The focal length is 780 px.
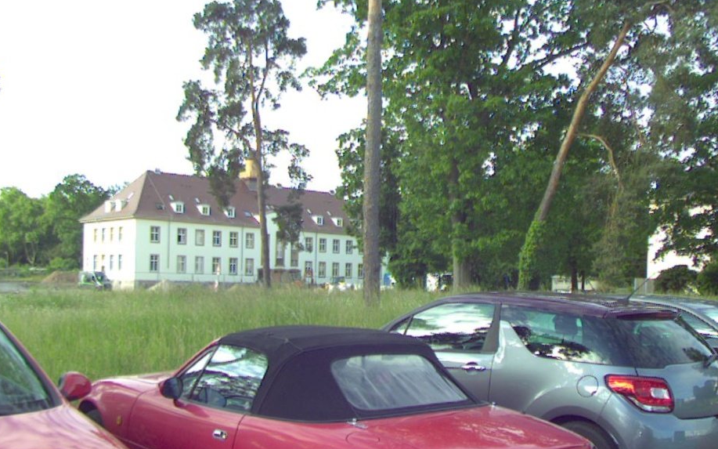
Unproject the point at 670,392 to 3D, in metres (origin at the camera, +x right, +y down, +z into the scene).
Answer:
(2.03, 1.06, 5.16)

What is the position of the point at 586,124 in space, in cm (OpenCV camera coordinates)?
(1249, -527, 4456)

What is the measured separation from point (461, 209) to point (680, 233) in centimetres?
1500

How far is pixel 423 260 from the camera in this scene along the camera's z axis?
2877 inches

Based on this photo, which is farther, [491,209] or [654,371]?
[491,209]

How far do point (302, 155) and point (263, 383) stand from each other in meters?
53.1

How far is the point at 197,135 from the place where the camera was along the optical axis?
5557cm

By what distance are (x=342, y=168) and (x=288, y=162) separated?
22.5 metres

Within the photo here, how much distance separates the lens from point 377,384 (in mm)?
4278

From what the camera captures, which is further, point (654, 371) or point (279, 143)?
point (279, 143)

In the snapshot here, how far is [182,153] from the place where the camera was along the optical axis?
179 feet

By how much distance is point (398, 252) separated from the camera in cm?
7427

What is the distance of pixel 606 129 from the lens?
44142 mm

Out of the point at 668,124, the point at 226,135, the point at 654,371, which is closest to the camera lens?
the point at 654,371

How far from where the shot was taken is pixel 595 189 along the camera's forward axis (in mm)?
43311

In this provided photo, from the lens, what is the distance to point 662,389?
5.33 m

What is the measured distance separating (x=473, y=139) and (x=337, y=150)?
33370mm

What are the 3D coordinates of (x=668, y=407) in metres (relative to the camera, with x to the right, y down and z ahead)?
(2.09, 1.20, 5.33)

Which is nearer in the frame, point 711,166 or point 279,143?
point 711,166

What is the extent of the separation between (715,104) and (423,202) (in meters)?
20.8

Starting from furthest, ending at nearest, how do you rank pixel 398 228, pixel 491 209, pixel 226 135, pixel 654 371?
pixel 398 228 > pixel 226 135 > pixel 491 209 > pixel 654 371

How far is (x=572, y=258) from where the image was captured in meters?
75.9

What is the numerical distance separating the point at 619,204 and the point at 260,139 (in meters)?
25.1
